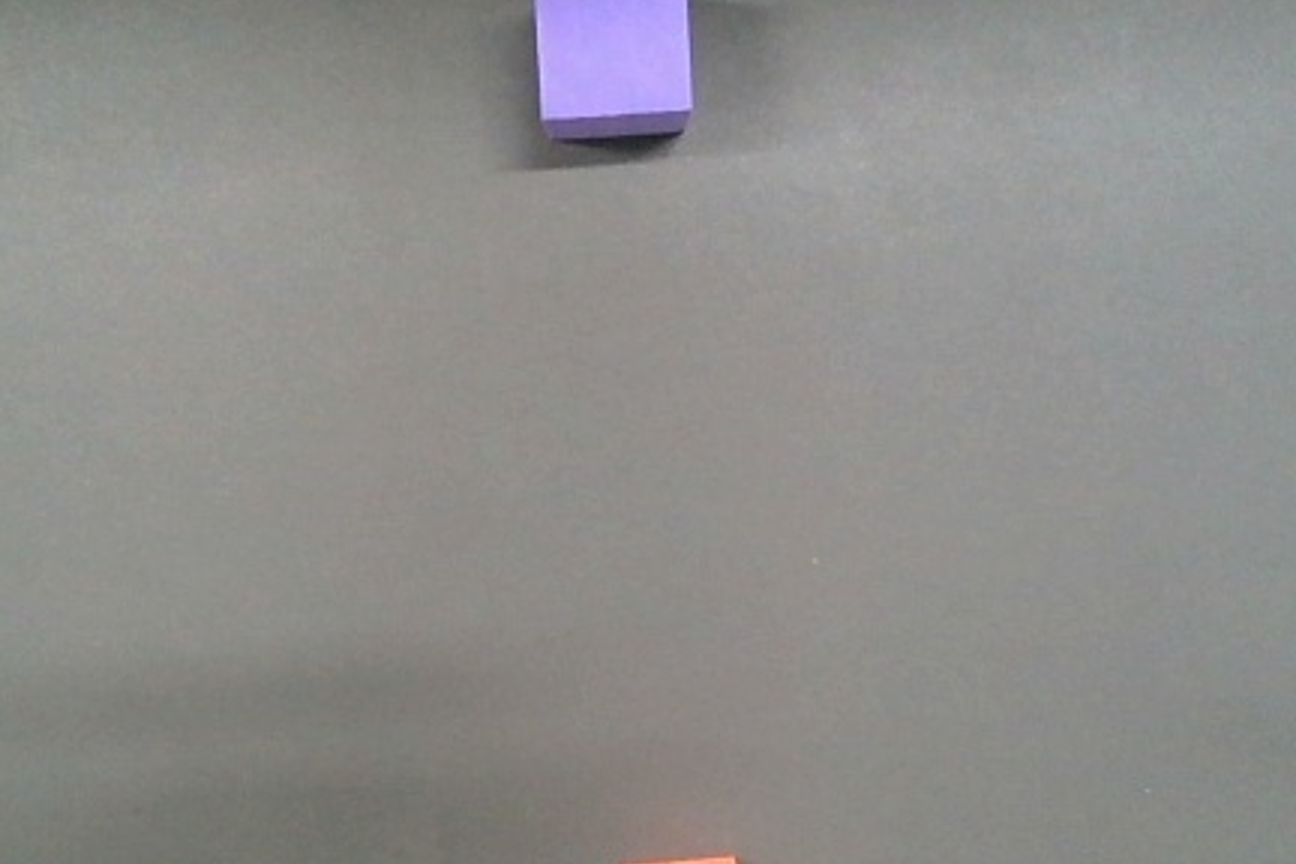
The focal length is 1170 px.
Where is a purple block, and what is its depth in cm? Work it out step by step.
Pixel: (610, 16)
Edge pixels: (537, 52), (687, 43)
Size in pixels = √((687 - 537)² + (52 - 43)²) = 150 px
True size ≈ 6.1 cm
Distance = focal length × true size / size in pixels = 1170 × 6.1 / 150 = 47.6 cm
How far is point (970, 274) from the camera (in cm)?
53.0
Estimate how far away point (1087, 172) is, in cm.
52.0
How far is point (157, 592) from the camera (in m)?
0.57
